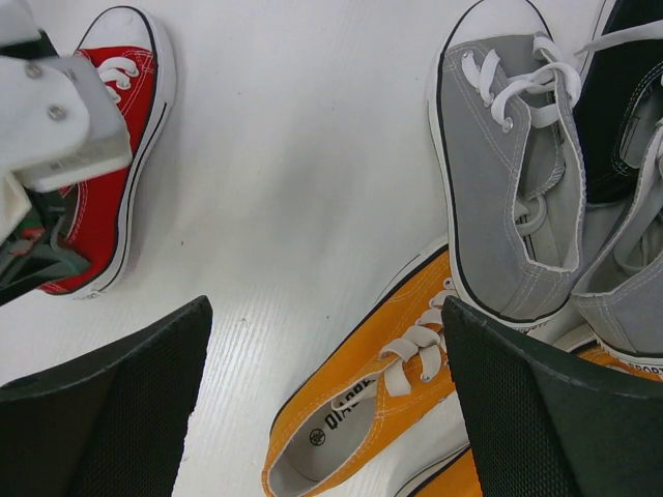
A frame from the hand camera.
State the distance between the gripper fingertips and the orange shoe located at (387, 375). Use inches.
4.1

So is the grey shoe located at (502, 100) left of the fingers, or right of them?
right

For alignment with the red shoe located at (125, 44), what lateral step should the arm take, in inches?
left 6.4

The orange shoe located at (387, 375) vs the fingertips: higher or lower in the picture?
lower

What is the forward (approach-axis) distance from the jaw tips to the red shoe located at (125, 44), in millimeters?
259

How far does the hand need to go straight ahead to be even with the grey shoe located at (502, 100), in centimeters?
12.4

